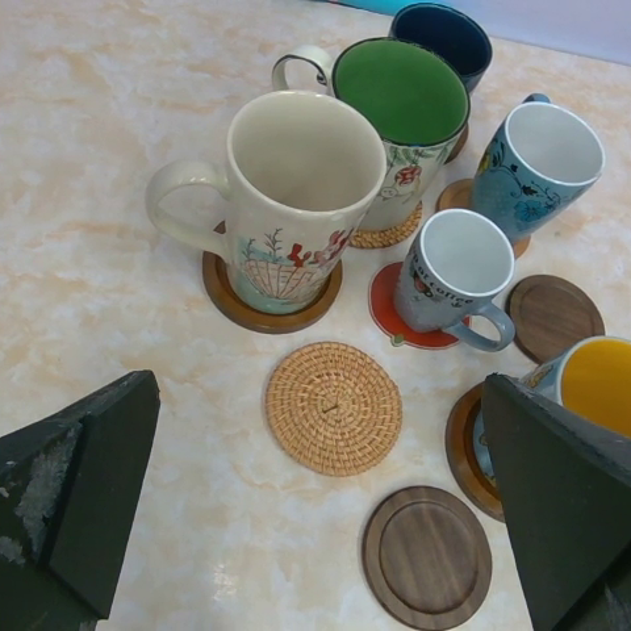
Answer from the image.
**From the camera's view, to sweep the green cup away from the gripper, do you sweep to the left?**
no

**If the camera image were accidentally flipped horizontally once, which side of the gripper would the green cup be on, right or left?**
left

